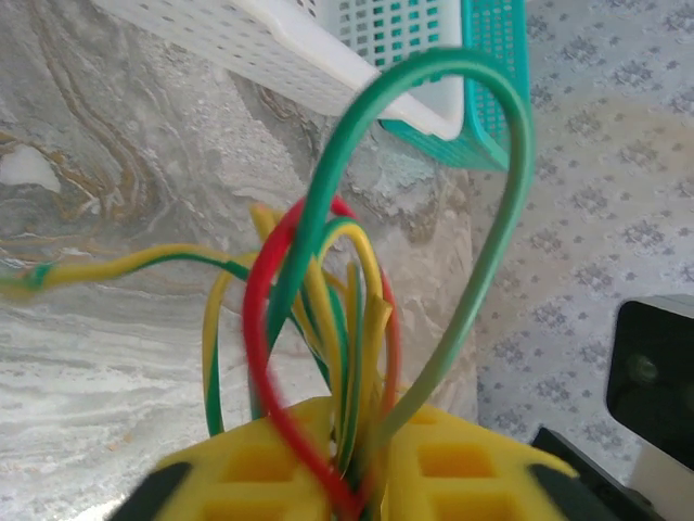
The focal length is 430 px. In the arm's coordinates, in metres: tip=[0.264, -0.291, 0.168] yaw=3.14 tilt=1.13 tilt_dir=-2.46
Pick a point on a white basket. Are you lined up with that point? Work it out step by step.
White basket: pixel (315, 51)
Where the gripper would land if lowered straight down: (40, 379)
Offset right in the image ≈ 0.037 m
Offset up in the image ≈ 0.128 m
Image right, in the arm's axes = (cos(yaw), sin(yaw)) = (cos(3.14), sin(3.14)) = (-1.000, 0.002)
Image up, in the arm's axes = (-sin(yaw), cos(yaw)) = (-0.002, -1.000)
Move = offset right × image right + offset up × image up = 0.037 × (-1.000, 0.002) + 0.128 × (-0.002, -1.000) = (-0.037, -0.128) m
New position = tip + move = (0.264, -0.291) + (-0.037, -0.128) = (0.227, -0.419) m
Length of the move = √((-0.037)² + (-0.128)²) = 0.133 m
Lined up (within 0.02 m)? 0.133 ≥ 0.02, so no
